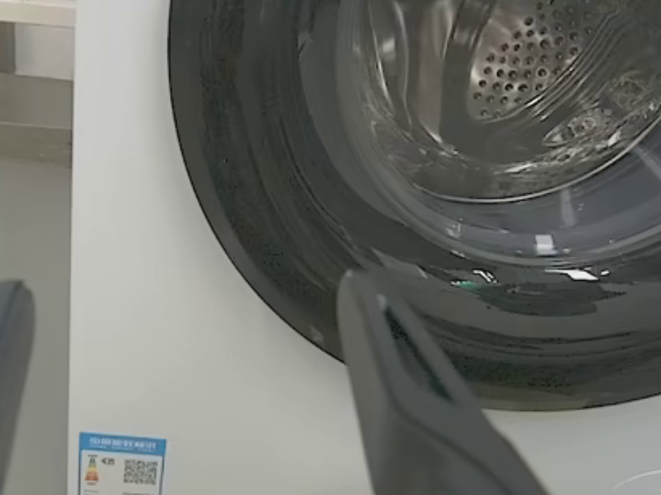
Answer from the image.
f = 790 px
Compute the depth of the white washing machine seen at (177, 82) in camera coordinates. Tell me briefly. It's 0.413 m away.
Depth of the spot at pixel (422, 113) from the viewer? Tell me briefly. Somewhere near 0.509 m.
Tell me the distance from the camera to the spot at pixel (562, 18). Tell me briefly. Maybe 0.497 m.
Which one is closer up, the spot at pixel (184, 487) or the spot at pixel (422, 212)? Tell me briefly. The spot at pixel (422, 212), I think.
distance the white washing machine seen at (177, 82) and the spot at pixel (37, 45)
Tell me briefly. I'd say 0.708 m.
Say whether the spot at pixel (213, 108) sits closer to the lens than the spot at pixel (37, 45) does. yes
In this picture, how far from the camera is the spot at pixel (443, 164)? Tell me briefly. Close to 0.526 m.
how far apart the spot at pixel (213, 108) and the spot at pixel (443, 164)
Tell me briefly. approx 0.170 m
